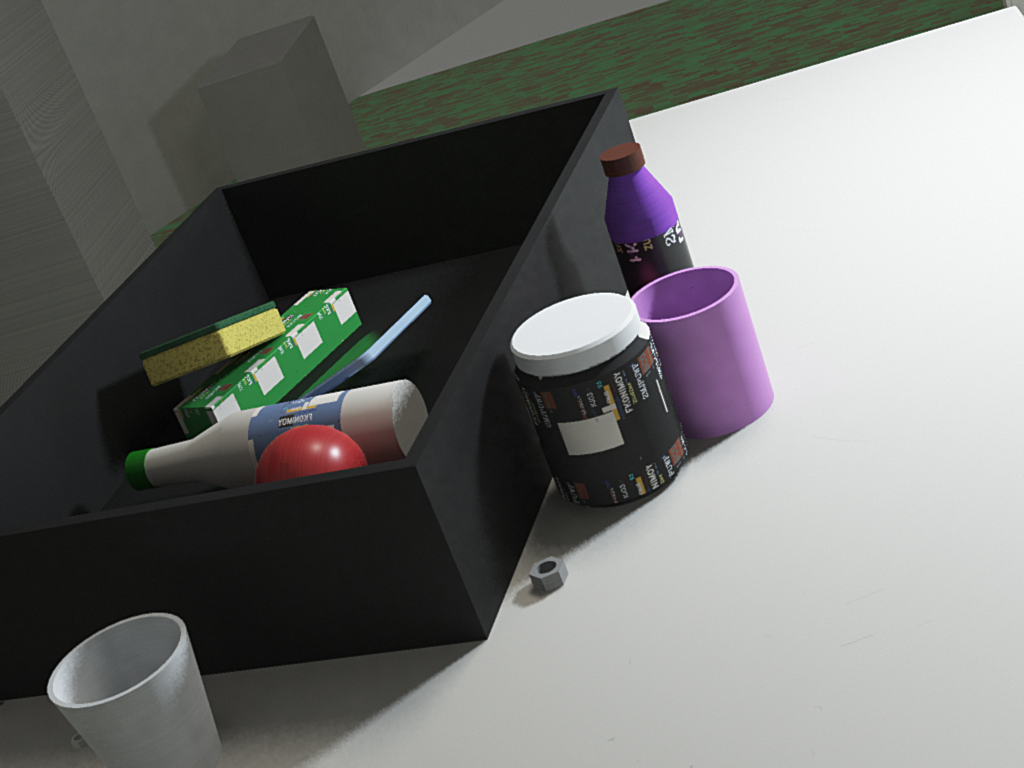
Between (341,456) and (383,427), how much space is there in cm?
6.7

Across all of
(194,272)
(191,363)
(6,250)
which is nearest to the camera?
(191,363)

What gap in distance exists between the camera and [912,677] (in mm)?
793

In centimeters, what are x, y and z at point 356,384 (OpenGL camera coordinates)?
(-12.5, 0.0, -132.5)

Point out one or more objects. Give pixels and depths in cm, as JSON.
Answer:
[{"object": "cup", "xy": [147, 710], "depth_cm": 87.5}, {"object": "mug", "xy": [707, 349], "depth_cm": 103.5}]

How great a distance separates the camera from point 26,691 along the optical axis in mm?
1058

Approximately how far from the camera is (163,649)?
937 mm

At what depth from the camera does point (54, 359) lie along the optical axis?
1254mm

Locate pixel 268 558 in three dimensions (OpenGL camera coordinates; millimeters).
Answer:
(-141, -101, -952)

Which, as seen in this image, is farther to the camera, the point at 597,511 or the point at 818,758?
the point at 597,511

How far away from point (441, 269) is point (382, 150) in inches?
4.69

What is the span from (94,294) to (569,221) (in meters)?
1.78

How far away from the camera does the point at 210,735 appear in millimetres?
916

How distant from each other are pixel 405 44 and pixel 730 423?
503.4 cm

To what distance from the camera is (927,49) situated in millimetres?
1592

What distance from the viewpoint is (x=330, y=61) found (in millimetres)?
4712

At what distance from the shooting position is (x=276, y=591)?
37.92 inches

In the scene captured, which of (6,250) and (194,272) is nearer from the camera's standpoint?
(194,272)
